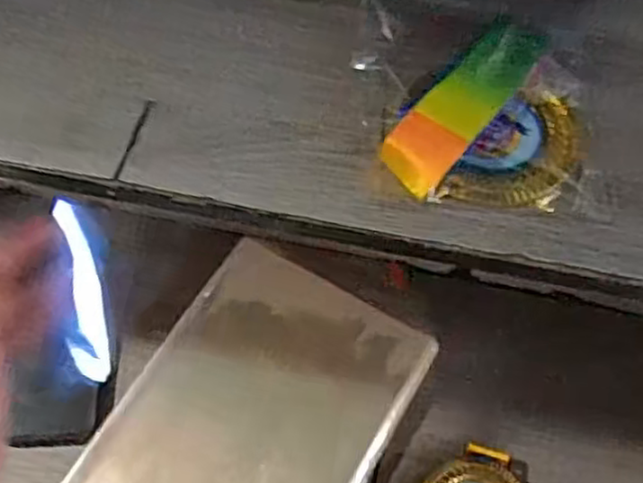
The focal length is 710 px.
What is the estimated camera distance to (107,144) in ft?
1.073

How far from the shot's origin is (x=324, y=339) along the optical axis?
0.562m

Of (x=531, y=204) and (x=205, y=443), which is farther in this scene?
(x=205, y=443)

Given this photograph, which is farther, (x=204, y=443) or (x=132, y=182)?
(x=204, y=443)

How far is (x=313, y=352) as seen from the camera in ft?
1.835

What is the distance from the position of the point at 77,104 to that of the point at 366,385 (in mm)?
312

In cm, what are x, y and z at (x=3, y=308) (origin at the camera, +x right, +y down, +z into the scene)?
(-14.5, 3.0, 32.2)

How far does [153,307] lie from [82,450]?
0.119 metres

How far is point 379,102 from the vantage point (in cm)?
33.9

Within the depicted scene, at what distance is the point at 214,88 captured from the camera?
34.7cm

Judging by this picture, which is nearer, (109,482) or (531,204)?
(531,204)

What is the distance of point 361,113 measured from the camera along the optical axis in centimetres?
33.7

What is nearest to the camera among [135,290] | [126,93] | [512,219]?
[512,219]

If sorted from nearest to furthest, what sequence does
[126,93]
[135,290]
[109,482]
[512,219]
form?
[512,219]
[126,93]
[109,482]
[135,290]

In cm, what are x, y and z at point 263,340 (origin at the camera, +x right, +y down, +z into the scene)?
(-4.6, 7.8, 56.3)

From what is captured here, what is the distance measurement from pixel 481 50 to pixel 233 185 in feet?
0.461

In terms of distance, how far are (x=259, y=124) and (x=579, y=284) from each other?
159 millimetres

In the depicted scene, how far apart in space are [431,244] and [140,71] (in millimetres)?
168

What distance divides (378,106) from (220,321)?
11.17 inches

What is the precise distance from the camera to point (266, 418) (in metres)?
0.539

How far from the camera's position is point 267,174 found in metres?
0.320

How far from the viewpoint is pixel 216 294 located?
22.66 inches

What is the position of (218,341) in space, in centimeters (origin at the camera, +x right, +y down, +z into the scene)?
(-8.1, 7.8, 56.1)
